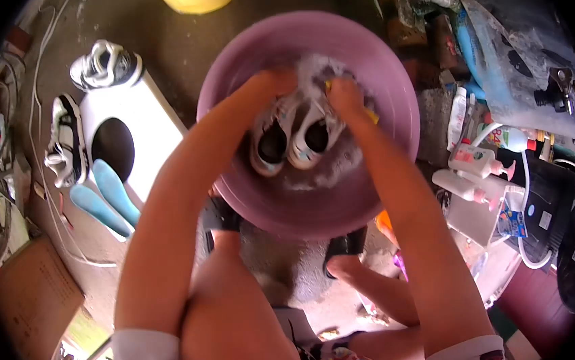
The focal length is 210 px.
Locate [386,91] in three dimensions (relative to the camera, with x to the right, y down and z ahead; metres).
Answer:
(0.235, -0.211, 0.426)

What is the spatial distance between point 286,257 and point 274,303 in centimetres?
24.6

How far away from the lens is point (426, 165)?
479 millimetres

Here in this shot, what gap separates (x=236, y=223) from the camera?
0.519m

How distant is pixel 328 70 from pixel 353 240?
477 mm

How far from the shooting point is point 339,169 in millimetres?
544

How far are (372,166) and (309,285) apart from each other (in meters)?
0.568

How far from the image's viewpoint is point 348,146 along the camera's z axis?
532 millimetres

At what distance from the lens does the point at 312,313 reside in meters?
0.782

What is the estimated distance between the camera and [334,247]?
2.107 ft

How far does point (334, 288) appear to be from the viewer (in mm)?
734

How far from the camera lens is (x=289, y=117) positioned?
17.90 inches

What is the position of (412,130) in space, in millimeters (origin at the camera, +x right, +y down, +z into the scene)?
(289, -116, 410)

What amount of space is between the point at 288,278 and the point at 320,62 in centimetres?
68.8

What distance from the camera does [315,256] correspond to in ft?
2.172

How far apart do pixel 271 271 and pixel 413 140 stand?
581 millimetres

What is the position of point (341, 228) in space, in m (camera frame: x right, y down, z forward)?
(0.115, 0.102, 0.425)
